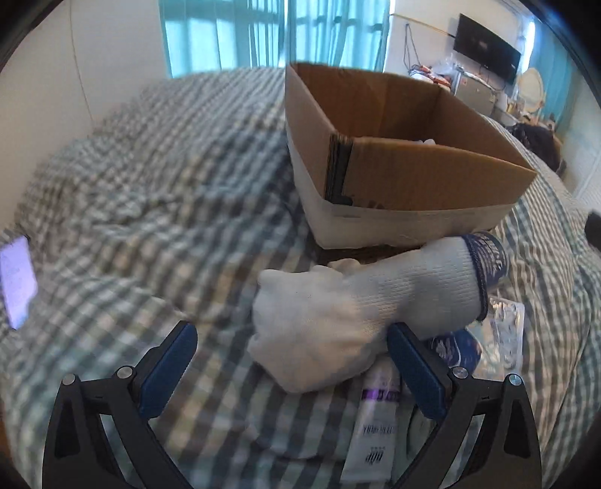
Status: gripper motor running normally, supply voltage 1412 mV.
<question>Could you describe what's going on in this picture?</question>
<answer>A gripper with two dark jaws is reaching over a bed with a rumpled checked cover. An open box sits on the bed beside a bundle of pale, soft fabric with a dark blue band, and a white tube with a purple stripe lies in front. Blue-green curtains and a dark wall-mounted screen can be seen in the background.</answer>
<question>Tell me the distance from the viewpoint to the point at (x=449, y=94). Measure in centimetres. Digits only.</question>
<answer>19.3</answer>
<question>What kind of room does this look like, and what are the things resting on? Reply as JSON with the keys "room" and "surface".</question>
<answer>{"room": "bedroom", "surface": "bed with a checked cover"}</answer>
<question>Are the camera and the point at (x=394, y=135) separated by more than 20 centimetres?</question>
<answer>Yes</answer>
<question>How far into the scene is the checked bedspread at (x=149, y=181), counting from the camera (centimetres)? Digits only.</question>
<answer>24.8</answer>
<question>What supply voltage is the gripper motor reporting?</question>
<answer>The reported supply voltage is 1412 mV.</answer>
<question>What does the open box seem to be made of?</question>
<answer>Brown cardboard</answer>
